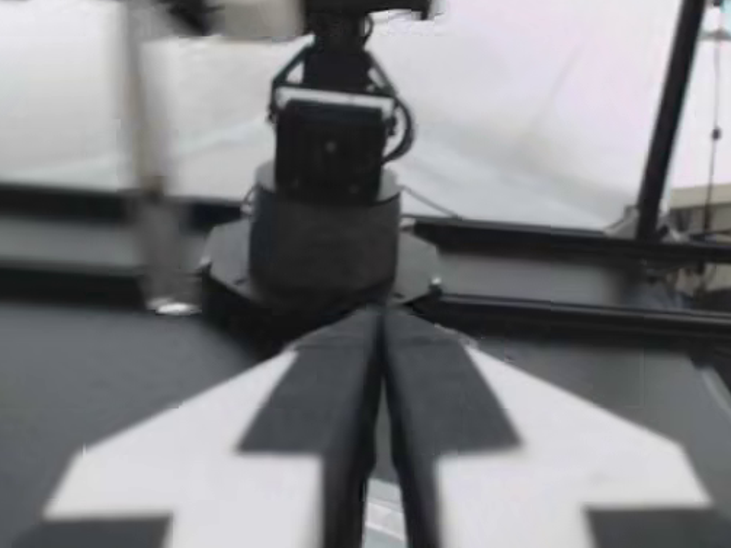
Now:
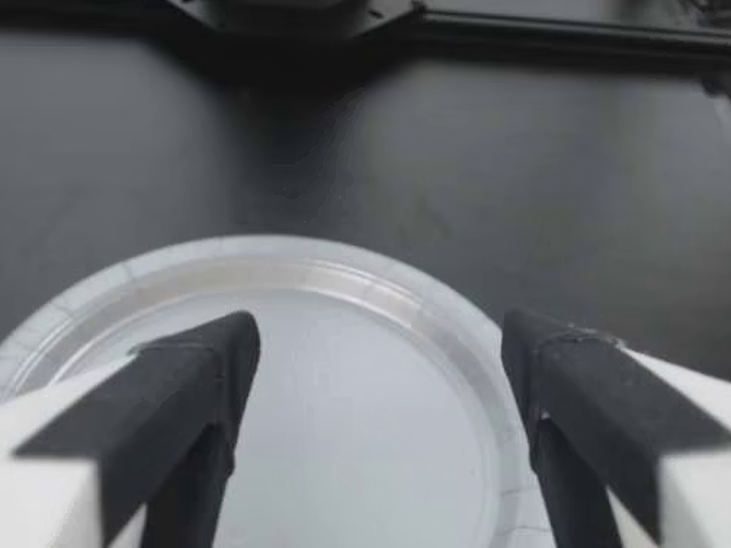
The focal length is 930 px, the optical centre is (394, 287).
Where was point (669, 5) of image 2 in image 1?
[657, 292]
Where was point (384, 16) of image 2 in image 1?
[405, 297]
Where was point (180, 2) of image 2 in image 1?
[233, 283]
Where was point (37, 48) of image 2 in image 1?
[107, 322]
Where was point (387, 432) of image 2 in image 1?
out of view
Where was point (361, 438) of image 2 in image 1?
out of view
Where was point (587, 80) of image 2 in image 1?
[586, 352]
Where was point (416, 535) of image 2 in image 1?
out of view
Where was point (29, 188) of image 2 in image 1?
[93, 432]
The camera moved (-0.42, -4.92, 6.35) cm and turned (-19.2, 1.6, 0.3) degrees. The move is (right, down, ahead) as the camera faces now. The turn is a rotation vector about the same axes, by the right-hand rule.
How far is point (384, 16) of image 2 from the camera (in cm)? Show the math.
In image 1: (405, 297)
Lens distortion: small
Corrected for the turn = (405, 297) rotated by (19.2, -1.6, -0.3) degrees = (378, -26)
Shift in y = -26 - 16 = -42 px
Pixels from centre = -26 - 287 = -313 px
Depth = (focal length * move down - pixels from centre * move ahead) / shift = (930 * (-4.92) - (-313) * 6.35) / (-42) = (-4575.6 - (-1987.55)) / (-42) = -2588.05 / (-42) = 61.6 cm
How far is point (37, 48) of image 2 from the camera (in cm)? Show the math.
In image 1: (107, 322)
Lens distortion: small
Corrected for the turn = (107, 322) rotated by (19.2, -1.6, -0.3) degrees = (64, 2)
Shift in y = 2 - 48 = -46 px
Pixels from centre = 2 - 287 = -285 px
Depth = (focal length * move down - pixels from centre * move ahead) / shift = (930 * (-4.92) - (-285) * 6.35) / (-46) = (-4575.6 - (-1809.75)) / (-46) = -2765.85 / (-46) = 60.1 cm
